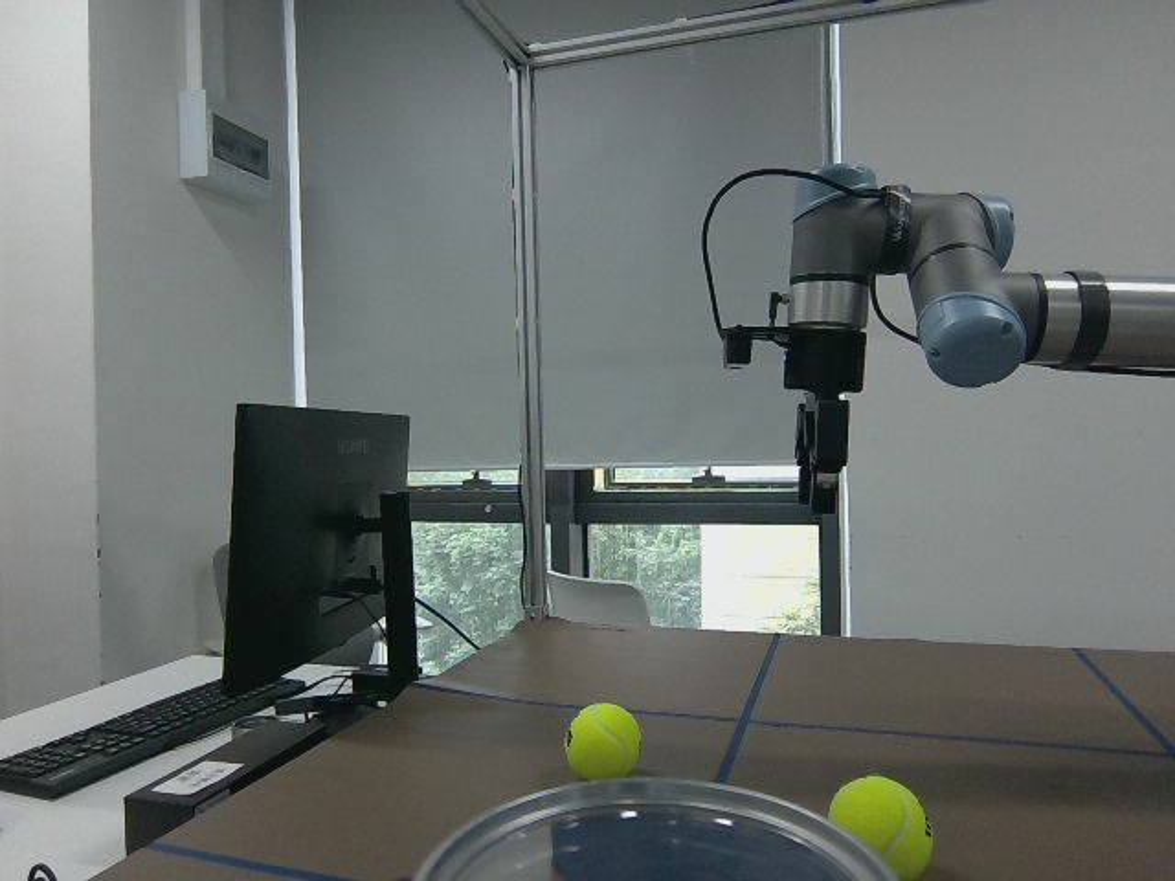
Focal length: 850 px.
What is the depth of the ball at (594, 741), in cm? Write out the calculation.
Real span: about 6.4 cm
Edge pixels: (566, 741), (639, 741)
Apparent span = 639 - 566 = 73 px
Distance from the camera = focal length * real span / apparent span = 850 * 6.4 / 73 = 74.5 cm
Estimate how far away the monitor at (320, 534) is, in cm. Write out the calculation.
Real span: about 31.6 cm
Edge pixels: (320, 410), (320, 659)
Apparent span = 659 - 410 = 249 px
Distance from the camera = focal length * real span / apparent span = 850 * 31.6 / 249 = 107.9 cm
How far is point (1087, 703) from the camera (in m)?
0.928
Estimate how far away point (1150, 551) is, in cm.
215.2
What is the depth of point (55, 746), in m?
1.080
